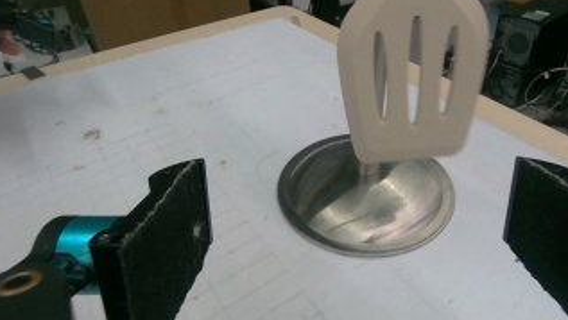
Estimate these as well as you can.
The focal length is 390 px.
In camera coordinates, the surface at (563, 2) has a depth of 1414 millimetres.
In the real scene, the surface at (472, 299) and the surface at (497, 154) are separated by 162 millimetres, point to point.
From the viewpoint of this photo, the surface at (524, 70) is 1387 millimetres away.
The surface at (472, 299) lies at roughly 237 millimetres from the camera.
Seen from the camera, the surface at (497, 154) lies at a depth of 344 millimetres.
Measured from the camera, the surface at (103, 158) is 391 millimetres away.
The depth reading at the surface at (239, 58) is 551 millimetres.
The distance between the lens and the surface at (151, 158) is 384 millimetres.
